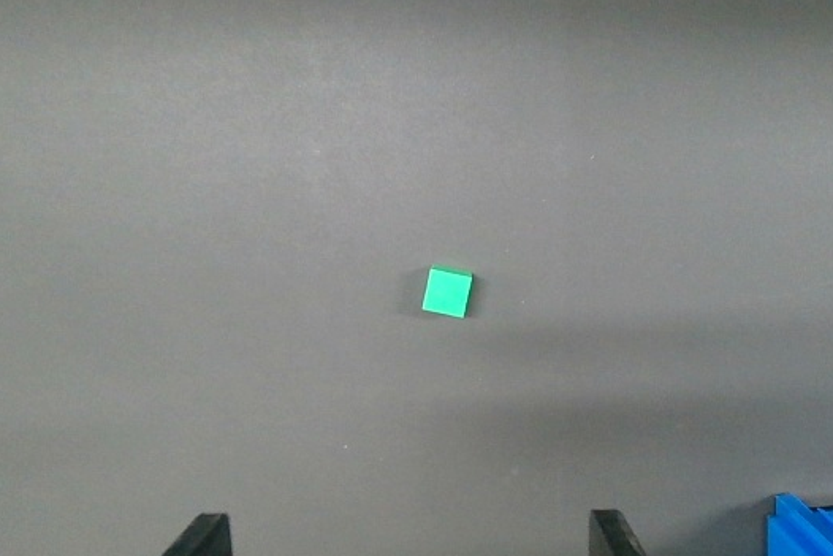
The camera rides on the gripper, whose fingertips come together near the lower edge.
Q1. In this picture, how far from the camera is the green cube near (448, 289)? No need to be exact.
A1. 0.53 m

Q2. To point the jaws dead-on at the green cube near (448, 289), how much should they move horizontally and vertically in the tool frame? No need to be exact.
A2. right by 0.01 m; up by 0.06 m

